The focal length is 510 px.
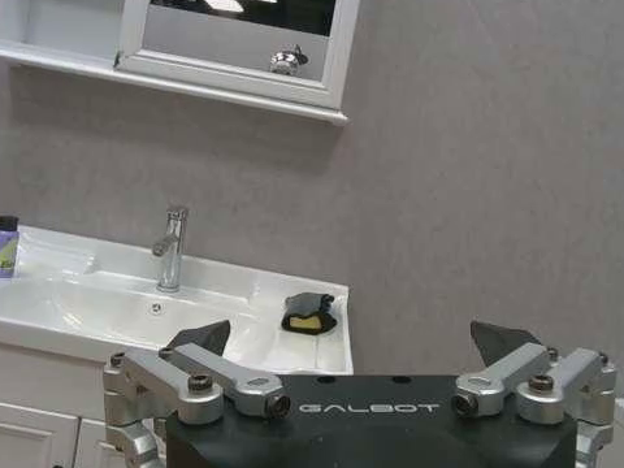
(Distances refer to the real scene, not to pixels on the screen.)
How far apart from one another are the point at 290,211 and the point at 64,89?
588 mm

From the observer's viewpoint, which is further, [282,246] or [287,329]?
[282,246]

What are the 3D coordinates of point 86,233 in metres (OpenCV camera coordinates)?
(-0.529, -0.002, 1.207)

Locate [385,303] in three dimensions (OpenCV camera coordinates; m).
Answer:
(0.174, 0.163, 1.200)

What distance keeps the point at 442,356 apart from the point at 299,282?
38.5 centimetres

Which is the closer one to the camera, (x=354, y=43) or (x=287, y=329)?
(x=287, y=329)

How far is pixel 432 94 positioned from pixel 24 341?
3.004 ft

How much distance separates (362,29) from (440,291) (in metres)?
0.627

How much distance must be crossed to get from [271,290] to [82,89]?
2.070ft

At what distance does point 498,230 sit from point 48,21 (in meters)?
1.126

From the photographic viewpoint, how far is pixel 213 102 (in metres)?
1.151

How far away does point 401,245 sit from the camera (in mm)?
1179

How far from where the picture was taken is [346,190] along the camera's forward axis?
1168 millimetres

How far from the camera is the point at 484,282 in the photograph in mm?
1181

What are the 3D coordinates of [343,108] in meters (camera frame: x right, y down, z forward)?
(0.073, -0.285, 1.141)

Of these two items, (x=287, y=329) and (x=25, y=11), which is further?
(x=25, y=11)

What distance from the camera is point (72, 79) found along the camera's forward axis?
1157 mm

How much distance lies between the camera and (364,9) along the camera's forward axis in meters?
1.107

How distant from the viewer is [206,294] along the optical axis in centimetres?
116.6

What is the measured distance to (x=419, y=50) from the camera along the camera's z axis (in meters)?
1.116

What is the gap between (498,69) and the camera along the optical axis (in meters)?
1.113
